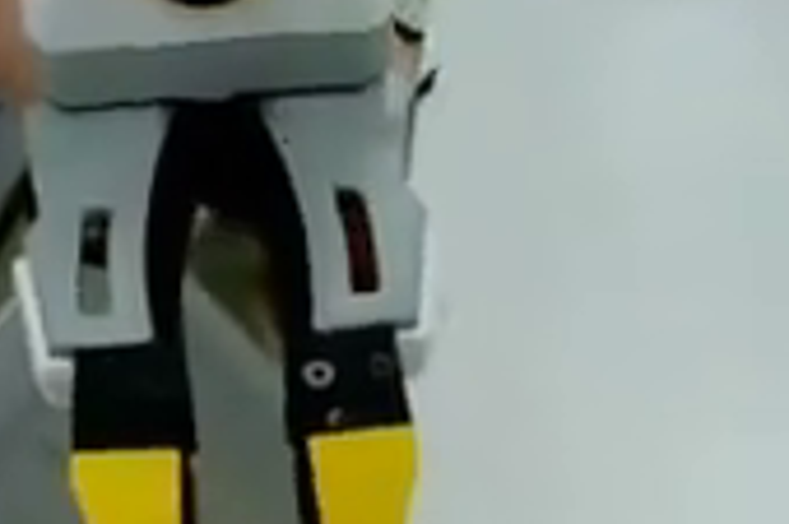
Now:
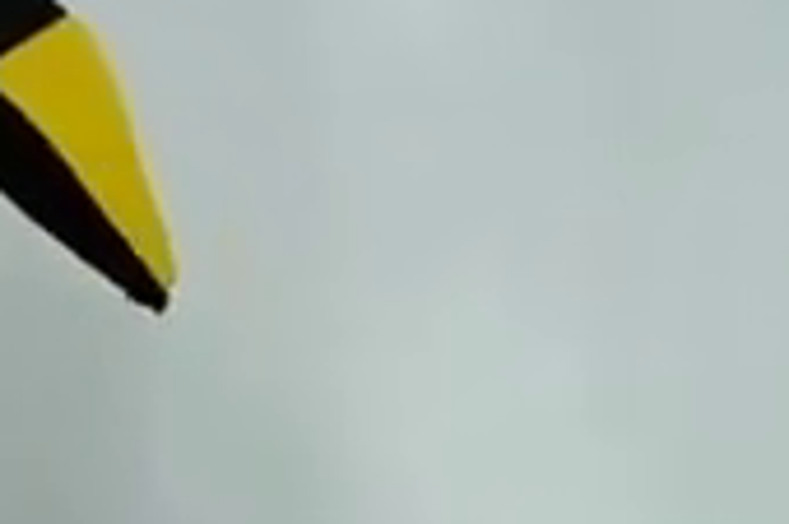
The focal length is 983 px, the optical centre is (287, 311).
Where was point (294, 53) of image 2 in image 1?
[677, 258]
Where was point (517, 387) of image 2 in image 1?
out of view
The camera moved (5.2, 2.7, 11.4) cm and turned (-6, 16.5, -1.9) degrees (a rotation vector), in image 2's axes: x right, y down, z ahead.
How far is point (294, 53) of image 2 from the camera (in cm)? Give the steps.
In image 1: (677, 258)
Lens distortion: too large to triangulate
Estimated depth ~ 35.6 cm
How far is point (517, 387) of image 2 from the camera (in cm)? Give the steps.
In image 1: out of view, so can't triangulate
Estimated depth ~ 25.8 cm
